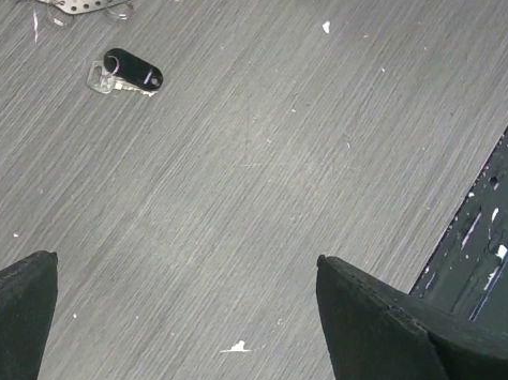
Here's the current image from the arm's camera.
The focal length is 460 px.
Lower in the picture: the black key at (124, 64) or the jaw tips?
the jaw tips
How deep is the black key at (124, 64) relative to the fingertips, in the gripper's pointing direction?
around 9.2 in
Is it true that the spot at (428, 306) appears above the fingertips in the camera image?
no
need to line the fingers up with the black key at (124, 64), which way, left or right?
left
